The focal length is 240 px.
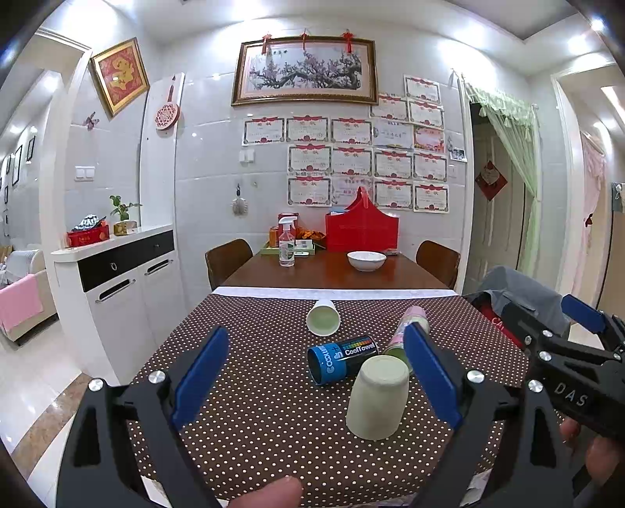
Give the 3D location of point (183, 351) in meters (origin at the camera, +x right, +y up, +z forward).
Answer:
(-0.274, -0.187, 0.425)

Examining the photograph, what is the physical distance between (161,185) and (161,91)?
800 millimetres

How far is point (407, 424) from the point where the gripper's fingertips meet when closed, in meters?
0.281

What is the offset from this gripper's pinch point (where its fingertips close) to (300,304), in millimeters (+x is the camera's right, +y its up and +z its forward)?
(-40, -89, 551)

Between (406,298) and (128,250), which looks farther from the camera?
(128,250)

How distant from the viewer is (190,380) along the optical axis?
0.071 m

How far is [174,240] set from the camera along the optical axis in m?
1.547

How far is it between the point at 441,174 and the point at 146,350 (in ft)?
7.379

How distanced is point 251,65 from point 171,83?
0.656 m

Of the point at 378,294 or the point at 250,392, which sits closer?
the point at 250,392

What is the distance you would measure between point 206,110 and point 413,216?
1631 mm

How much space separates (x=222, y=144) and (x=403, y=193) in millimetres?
1252

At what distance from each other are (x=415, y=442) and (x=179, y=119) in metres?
2.035

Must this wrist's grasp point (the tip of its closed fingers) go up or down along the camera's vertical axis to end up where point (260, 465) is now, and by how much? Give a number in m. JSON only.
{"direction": "down", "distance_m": 0.214}

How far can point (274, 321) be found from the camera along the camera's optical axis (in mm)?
586

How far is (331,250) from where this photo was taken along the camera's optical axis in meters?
1.380

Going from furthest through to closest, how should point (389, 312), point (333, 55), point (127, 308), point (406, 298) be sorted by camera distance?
1. point (333, 55)
2. point (127, 308)
3. point (406, 298)
4. point (389, 312)

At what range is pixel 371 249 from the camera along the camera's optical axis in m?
1.352

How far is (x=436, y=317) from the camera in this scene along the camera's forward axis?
58.5 centimetres

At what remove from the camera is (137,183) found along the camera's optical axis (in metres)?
1.419

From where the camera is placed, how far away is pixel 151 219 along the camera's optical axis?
1501 mm

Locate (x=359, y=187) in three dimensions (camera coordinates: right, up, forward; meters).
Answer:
(0.275, 0.450, 1.402)

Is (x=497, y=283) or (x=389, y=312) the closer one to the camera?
(x=389, y=312)

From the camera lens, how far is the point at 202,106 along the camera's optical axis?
131.7cm

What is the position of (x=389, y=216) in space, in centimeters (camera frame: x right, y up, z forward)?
(42.5, 25.7, 130.6)

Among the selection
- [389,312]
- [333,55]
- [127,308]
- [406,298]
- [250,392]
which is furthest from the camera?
[333,55]

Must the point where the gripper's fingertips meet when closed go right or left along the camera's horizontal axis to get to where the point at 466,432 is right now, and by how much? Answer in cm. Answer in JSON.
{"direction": "right", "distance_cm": 4.3}
